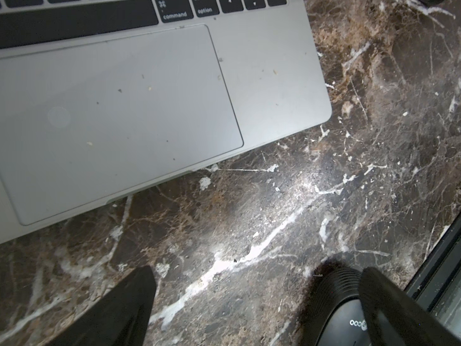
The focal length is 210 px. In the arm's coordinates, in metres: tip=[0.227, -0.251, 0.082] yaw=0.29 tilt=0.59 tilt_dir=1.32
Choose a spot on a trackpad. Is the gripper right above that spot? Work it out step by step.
Trackpad: at (97, 117)
Where the gripper would land: (224, 231)
Offset right in the picture ≈ -0.080 m
Offset up in the picture ≈ 0.075 m
Picture right, in the arm's axes = (cos(yaw), sin(yaw)) = (cos(0.29), sin(0.29)) = (0.958, 0.286)
Picture up, in the arm's axes = (-sin(yaw), cos(yaw)) = (-0.286, 0.958)
Move = offset right * picture right + offset up * picture up = -0.080 * (0.958, 0.286) + 0.075 * (-0.286, 0.958) = (-0.098, 0.049) m
Target = tip + move = (0.227, -0.251) + (-0.098, 0.049) = (0.129, -0.202) m
Length of the move = sqrt((-0.098)^2 + 0.049^2) = 0.110 m
Lined up (within 0.02 m)? 0.110 >= 0.02, so no
